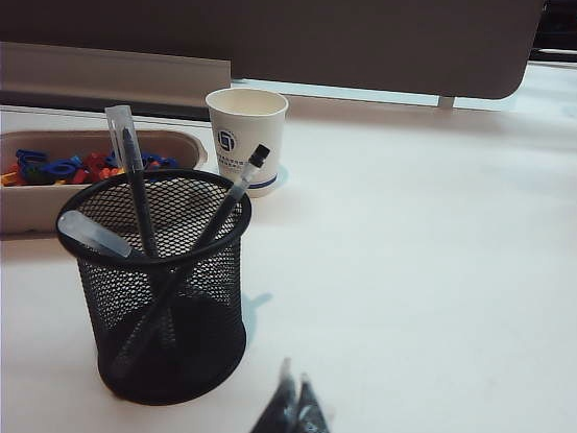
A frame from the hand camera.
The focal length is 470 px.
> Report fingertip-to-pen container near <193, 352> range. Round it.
7 inches.
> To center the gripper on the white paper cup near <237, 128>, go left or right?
Left.
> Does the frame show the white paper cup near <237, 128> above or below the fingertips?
Above.
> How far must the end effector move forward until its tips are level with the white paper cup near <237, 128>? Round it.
12 inches.
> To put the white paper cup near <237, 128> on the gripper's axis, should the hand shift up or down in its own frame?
Down.
